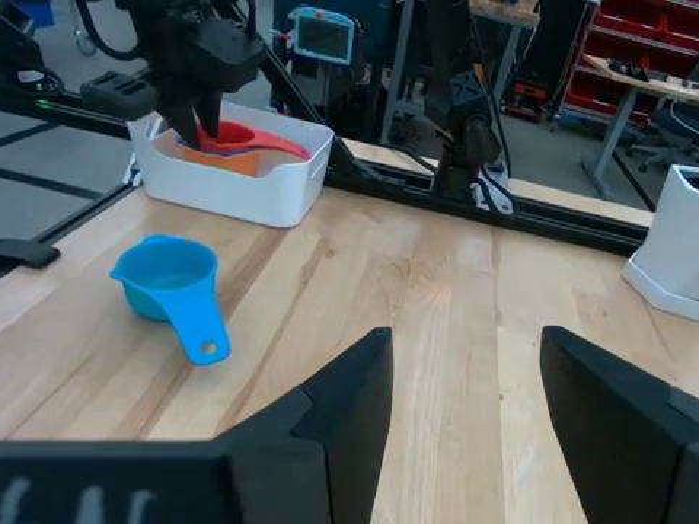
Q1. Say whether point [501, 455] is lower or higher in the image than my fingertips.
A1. Lower

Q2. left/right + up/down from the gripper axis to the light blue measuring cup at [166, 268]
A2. 22.5 centimeters left; 8.6 centimeters down

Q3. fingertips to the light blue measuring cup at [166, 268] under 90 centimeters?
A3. Yes

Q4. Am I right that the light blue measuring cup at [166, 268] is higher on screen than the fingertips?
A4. Yes

